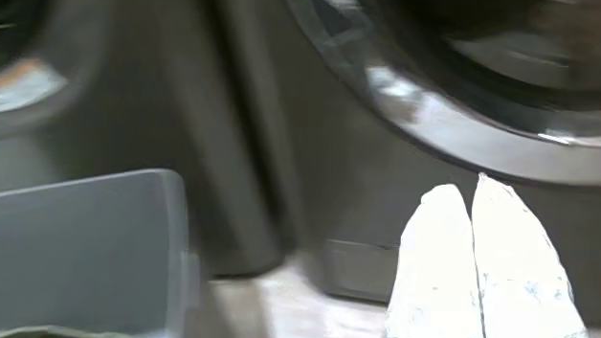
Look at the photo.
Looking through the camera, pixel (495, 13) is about fifty-two centimetres away.
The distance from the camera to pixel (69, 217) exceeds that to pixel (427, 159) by ten centimetres.
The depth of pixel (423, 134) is sixty-one centimetres.
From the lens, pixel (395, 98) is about fifty-nine centimetres away.
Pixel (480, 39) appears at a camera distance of fifty-five centimetres.
